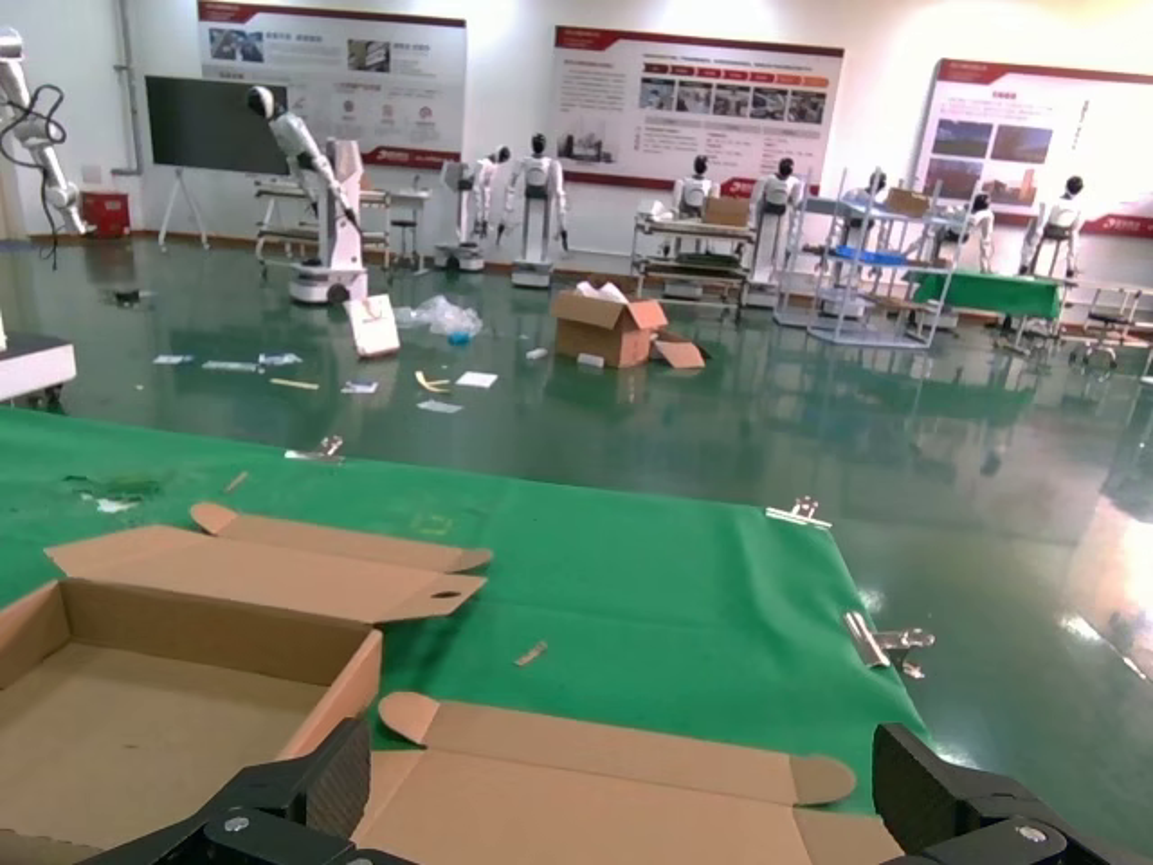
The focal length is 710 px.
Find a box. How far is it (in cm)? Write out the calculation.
Pixel: (615, 332)
Opposite edges: (557, 325), (652, 336)
Apparent span = √((652 - 557)² + (336 - 325)²) = 96 px
True span ≈ 64.9 cm
Distance from the camera = focal length × true span / apparent span = 710 × 64.9 / 96 = 480.0 cm
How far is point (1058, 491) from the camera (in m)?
3.219
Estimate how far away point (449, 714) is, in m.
0.483
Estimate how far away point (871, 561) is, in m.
2.430
